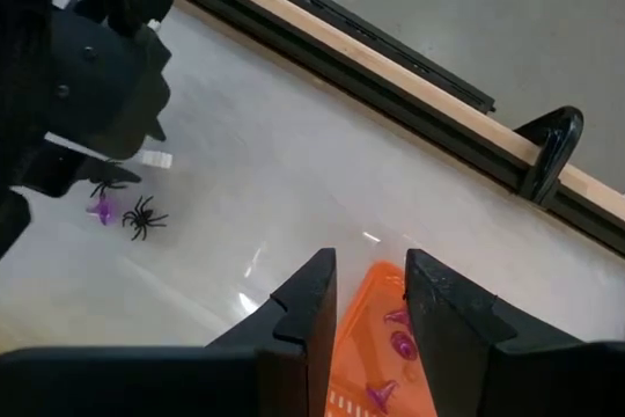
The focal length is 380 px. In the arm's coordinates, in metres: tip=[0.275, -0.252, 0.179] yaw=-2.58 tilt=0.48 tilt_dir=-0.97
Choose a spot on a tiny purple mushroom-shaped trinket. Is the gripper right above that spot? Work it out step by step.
Tiny purple mushroom-shaped trinket: pixel (381, 394)
Spot straight below the gripper: (362, 257)
Error right in the image: about 0.014 m
Error up in the image: about -0.100 m
Image right, in the arm's axes = (cos(yaw), sin(yaw)) = (cos(-2.58), sin(-2.58)) = (-0.846, -0.533)
Image up, in the arm's axes = (-sin(yaw), cos(yaw)) = (0.533, -0.846)
Move = error right * image right + error up * image up = 0.014 * (-0.846, -0.533) + (-0.100) * (0.533, -0.846) = (-0.065, 0.077) m
Goal = tip + move = (0.275, -0.252) + (-0.065, 0.077) = (0.210, -0.175) m
Distance to move = sqrt((-0.065)^2 + 0.077^2) = 0.101 m
Lined up (within 0.02 m)? 0.101 >= 0.02, so no
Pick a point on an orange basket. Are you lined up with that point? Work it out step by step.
Orange basket: pixel (367, 364)
Spot straight below the gripper: (362, 257)
Error right in the image: about 0.004 m
Error up in the image: about -0.078 m
Image right, in the arm's axes = (cos(yaw), sin(yaw)) = (cos(-2.58), sin(-2.58)) = (-0.846, -0.533)
Image up, in the arm's axes = (-sin(yaw), cos(yaw)) = (0.533, -0.846)
Move = error right * image right + error up * image up = 0.004 * (-0.846, -0.533) + (-0.078) * (0.533, -0.846) = (-0.045, 0.064) m
Goal = tip + move = (0.275, -0.252) + (-0.045, 0.064) = (0.230, -0.188) m
Distance to move = sqrt((-0.045)^2 + 0.064^2) = 0.078 m
Lined up (within 0.02 m)? 0.078 >= 0.02, so no
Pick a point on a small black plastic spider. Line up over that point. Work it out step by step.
Small black plastic spider: pixel (141, 219)
Spot straight below the gripper: (362, 257)
Error right in the image: about -0.167 m
Error up in the image: about 0.028 m
Image right, in the arm's axes = (cos(yaw), sin(yaw)) = (cos(-2.58), sin(-2.58)) = (-0.846, -0.533)
Image up, in the arm's axes = (-sin(yaw), cos(yaw)) = (0.533, -0.846)
Move = error right * image right + error up * image up = -0.167 * (-0.846, -0.533) + 0.028 * (0.533, -0.846) = (0.156, 0.065) m
Goal = tip + move = (0.275, -0.252) + (0.156, 0.065) = (0.431, -0.187) m
Distance to move = sqrt(0.156^2 + 0.065^2) = 0.169 m
Lined up to begin with (within 0.02 m)? 0.169 >= 0.02, so no
